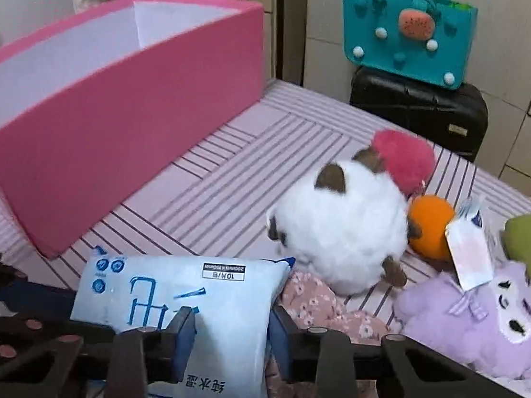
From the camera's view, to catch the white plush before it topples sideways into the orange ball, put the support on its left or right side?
Right
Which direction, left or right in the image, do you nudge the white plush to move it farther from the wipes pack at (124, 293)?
Right
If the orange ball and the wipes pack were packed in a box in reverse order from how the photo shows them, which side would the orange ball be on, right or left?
Left
